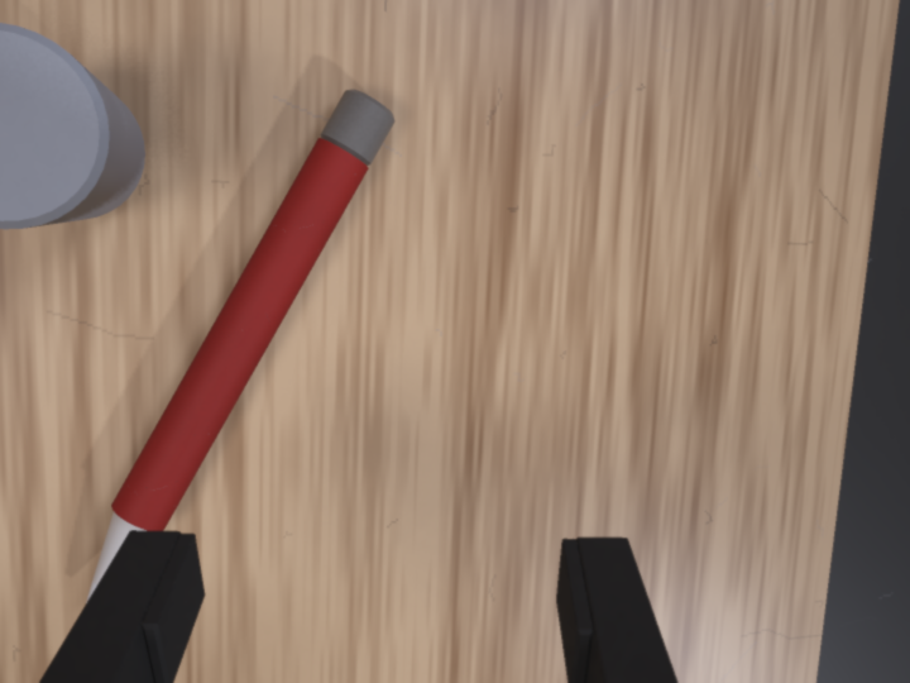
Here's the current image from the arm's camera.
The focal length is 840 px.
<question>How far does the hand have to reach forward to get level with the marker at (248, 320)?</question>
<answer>Around 67 mm.</answer>
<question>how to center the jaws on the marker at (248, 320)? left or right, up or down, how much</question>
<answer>34 mm left, 8 mm up.</answer>
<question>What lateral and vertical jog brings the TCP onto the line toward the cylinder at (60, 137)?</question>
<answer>48 mm left, 58 mm up.</answer>
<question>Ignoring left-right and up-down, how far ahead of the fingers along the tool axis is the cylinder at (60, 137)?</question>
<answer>Around 28 mm.</answer>
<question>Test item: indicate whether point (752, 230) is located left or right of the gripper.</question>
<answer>Right.</answer>
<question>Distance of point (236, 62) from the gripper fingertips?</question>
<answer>Around 118 mm.</answer>
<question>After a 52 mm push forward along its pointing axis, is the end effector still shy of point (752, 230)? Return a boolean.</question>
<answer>True</answer>
